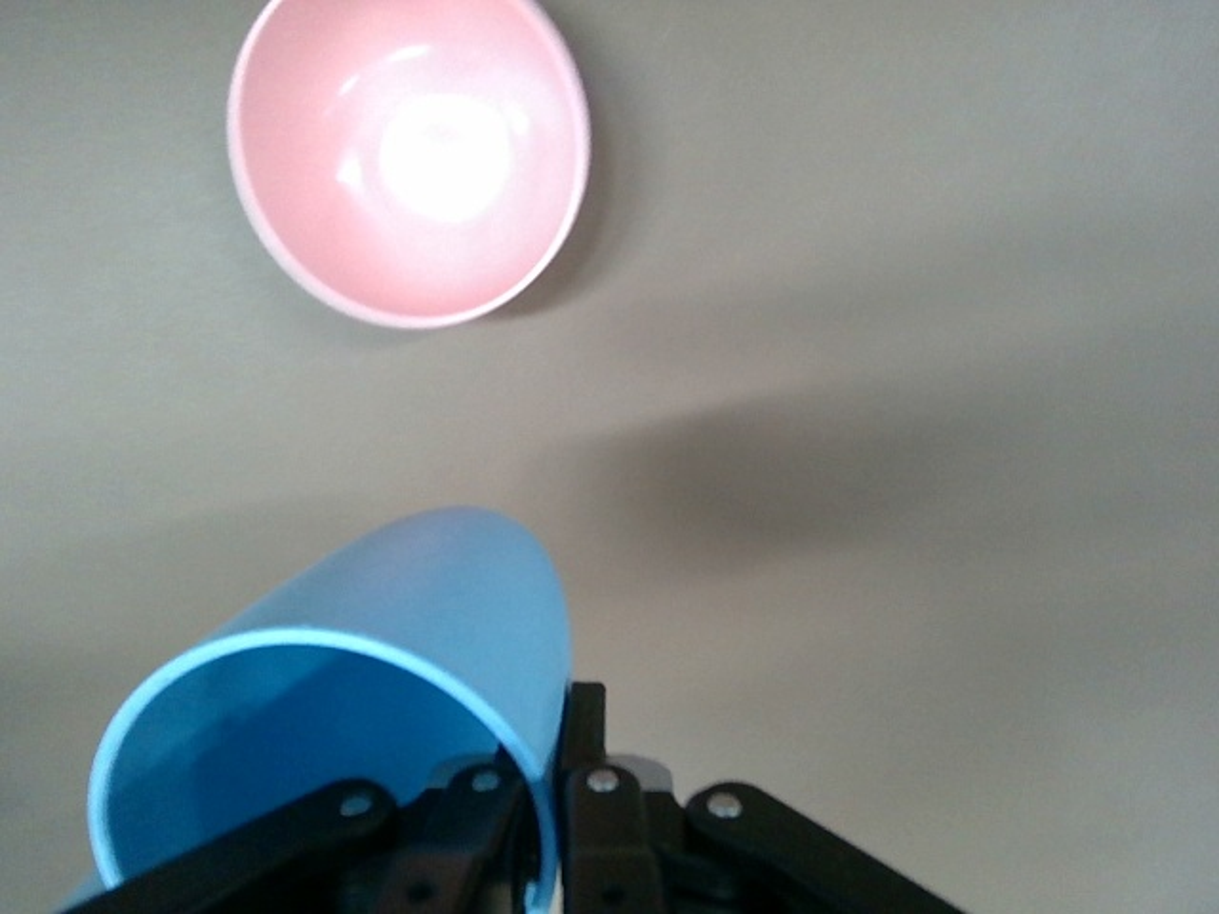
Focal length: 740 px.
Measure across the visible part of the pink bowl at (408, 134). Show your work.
Actual span: about 13.1 cm
Edges: (231, 163), (587, 163)
Span in pixels = 587 - 231 = 356 px
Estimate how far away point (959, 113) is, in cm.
32.1
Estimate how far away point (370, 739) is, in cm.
17.8
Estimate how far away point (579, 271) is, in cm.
34.1
